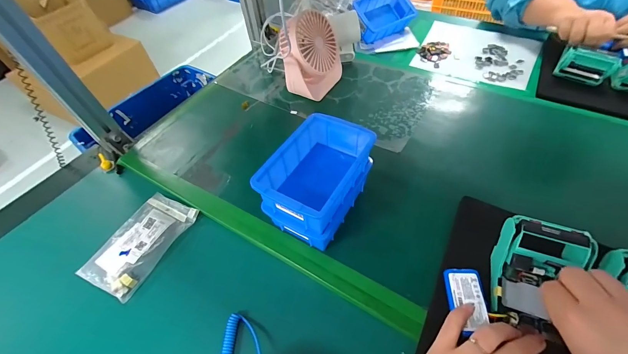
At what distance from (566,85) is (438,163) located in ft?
1.099

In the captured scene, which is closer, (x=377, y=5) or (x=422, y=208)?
(x=422, y=208)

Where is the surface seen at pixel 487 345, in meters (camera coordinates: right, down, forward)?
(0.153, 0.148, 0.248)

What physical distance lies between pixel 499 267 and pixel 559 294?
5.8 centimetres

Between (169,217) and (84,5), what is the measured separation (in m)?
1.747

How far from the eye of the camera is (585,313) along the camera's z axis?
0.225 metres

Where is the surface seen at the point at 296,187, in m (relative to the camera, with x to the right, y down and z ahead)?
(-0.022, 0.013, 0.364)

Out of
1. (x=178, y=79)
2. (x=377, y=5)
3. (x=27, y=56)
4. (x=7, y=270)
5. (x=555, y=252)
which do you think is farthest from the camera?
(x=178, y=79)

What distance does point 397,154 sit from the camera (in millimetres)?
462

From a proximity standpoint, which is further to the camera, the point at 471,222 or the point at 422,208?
the point at 422,208

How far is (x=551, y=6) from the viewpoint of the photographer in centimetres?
57.6

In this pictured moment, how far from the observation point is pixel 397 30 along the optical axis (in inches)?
27.74

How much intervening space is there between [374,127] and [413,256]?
9.12 inches

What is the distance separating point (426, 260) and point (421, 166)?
0.151m

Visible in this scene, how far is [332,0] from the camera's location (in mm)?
684

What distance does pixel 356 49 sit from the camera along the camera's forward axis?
664 mm

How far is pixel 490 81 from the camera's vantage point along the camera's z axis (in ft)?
1.896

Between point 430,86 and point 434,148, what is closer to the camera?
point 434,148

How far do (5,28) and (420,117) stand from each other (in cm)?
60.0

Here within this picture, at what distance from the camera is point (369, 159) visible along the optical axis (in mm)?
391

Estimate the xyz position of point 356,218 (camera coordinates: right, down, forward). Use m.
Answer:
(0.061, 0.058, 0.401)

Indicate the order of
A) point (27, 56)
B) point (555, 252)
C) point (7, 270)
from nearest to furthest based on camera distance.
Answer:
1. point (555, 252)
2. point (27, 56)
3. point (7, 270)

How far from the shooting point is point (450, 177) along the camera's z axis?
0.450 m
